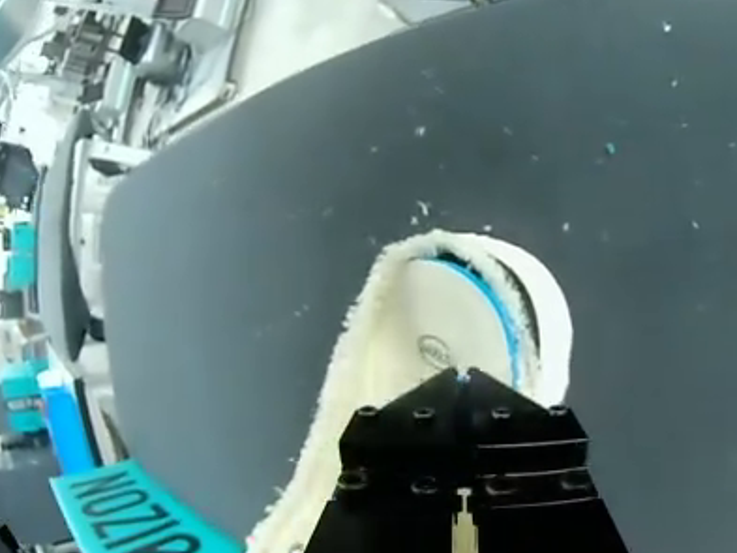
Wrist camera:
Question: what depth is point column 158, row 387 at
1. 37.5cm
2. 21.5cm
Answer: 1. 37.5cm

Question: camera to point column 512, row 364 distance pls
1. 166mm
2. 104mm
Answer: 2. 104mm

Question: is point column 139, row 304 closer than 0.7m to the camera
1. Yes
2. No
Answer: 1. Yes

